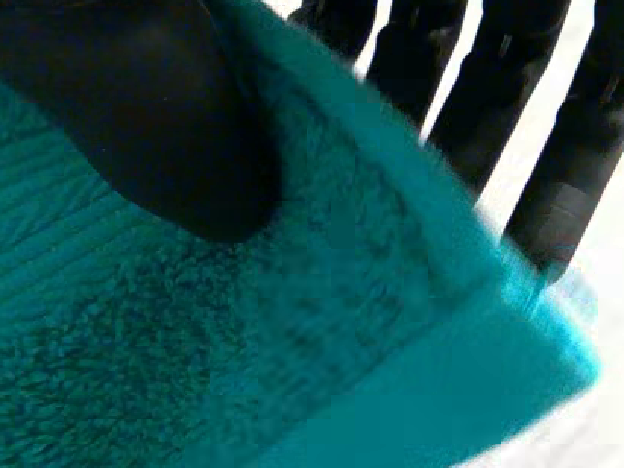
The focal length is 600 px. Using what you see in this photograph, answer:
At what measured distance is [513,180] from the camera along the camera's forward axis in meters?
0.61

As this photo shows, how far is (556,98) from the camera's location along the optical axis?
628 mm

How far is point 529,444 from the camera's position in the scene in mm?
598

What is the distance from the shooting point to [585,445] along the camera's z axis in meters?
0.61

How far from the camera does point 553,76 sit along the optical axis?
0.63 metres

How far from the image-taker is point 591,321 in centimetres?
61.4

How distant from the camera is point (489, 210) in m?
0.61

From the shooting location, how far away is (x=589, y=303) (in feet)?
2.02

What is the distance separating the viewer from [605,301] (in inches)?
24.60
